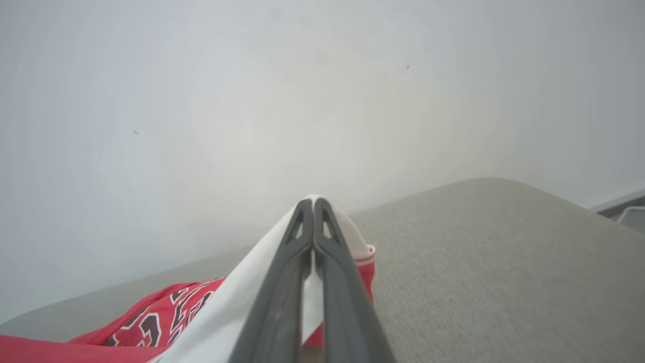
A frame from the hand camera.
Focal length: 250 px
point [171, 200] z-depth ... 54 centimetres.
point [489, 343] depth value ... 18 centimetres.
point [93, 260] distance from lens ... 58 centimetres.
nearest pick (point [461, 241], point [391, 158]) ... Point [461, 241].
lens-to-point [352, 97] distance ... 49 centimetres.
point [243, 150] camera distance ... 51 centimetres.
point [93, 260] to point [489, 343] straight line ... 79 centimetres.
